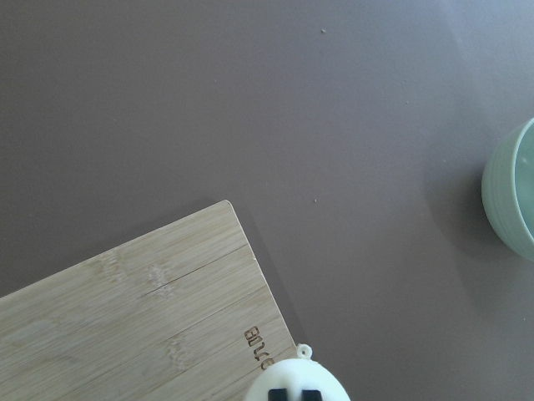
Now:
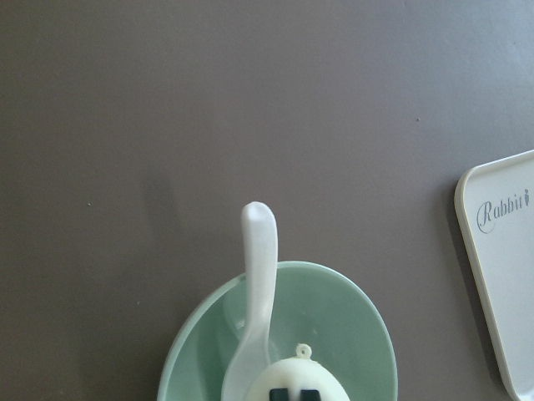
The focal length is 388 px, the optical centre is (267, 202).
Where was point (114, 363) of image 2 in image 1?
[442, 196]
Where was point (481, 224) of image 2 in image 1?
out of view
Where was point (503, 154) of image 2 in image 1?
out of view
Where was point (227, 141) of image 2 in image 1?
[465, 54]
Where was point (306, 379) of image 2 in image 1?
moved
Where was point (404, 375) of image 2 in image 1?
out of view
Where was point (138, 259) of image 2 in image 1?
[439, 134]
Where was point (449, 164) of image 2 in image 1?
out of view
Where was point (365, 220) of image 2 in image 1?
out of view
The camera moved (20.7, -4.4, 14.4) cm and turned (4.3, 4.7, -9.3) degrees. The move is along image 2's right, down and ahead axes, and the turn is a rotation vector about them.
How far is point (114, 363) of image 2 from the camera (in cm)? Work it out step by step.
Same point in image 1: (442, 196)
Lens distortion: small
Corrected for the turn = (442, 196) rotated by (-4.3, -4.7, 9.3) degrees = (402, 250)
Parallax in x = 402 - 114 = 288 px
Pixels from centre = 402 - 267 = 135 px
Depth = (focal length * move right - pixels from centre * move ahead) / parallax = (388 * 20.7 - 135 * 14.4) / 288 = (8031.6 - 1944) / 288 = 6087.6 / 288 = 21.1 cm
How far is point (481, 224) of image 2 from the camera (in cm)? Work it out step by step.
Same point in image 1: out of view, so can't triangulate
Estimated depth ≈ 35.2 cm
